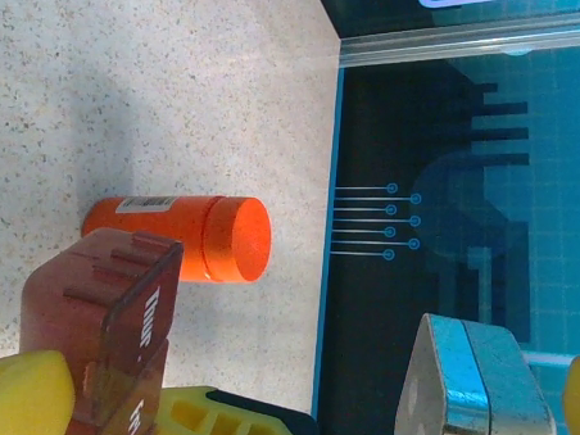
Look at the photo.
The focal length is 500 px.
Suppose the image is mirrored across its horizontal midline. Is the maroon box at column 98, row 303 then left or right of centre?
left

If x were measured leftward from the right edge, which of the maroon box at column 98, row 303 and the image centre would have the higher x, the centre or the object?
the object

